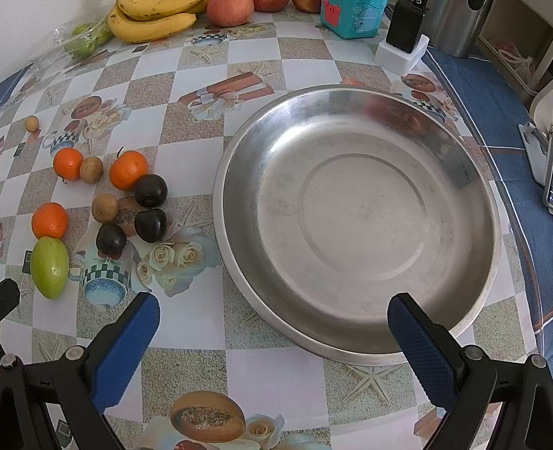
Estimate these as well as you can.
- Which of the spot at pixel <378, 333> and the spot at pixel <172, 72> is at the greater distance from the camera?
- The spot at pixel <172, 72>
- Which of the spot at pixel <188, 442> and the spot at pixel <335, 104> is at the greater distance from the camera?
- The spot at pixel <335, 104>
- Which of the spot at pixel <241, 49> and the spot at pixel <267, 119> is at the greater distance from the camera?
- The spot at pixel <241, 49>
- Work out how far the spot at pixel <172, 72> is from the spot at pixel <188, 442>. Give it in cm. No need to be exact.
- 38 cm
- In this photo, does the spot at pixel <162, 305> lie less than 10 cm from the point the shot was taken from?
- No
